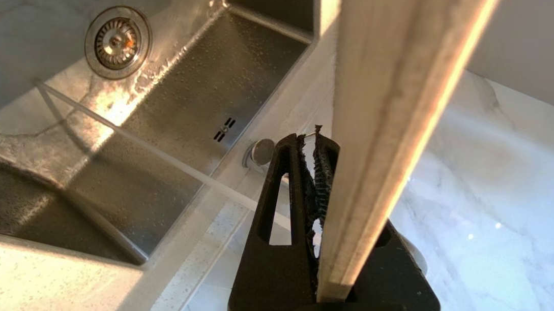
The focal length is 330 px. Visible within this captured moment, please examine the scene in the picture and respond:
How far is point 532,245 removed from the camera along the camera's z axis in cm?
53.7

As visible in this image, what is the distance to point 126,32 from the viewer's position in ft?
1.686

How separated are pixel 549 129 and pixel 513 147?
0.082 meters

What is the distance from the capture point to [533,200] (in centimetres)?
56.7

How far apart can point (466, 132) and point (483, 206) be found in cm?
14.8

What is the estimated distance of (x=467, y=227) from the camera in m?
0.563

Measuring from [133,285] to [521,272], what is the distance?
23.63 inches

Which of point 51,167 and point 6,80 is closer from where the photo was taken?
point 6,80

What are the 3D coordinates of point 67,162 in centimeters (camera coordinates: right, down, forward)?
(-33.6, 1.2, 52.4)

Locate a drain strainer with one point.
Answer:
(117, 41)

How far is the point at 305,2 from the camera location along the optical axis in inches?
22.55

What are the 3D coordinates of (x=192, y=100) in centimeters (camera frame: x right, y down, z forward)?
(-15.5, -10.0, 59.5)

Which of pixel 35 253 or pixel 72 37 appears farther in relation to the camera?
pixel 72 37

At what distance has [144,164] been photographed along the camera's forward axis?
21.68 inches

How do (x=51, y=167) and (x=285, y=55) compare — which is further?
(x=285, y=55)

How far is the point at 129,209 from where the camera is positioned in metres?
0.519

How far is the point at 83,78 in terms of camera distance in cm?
48.6

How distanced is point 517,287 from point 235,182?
1.610 feet
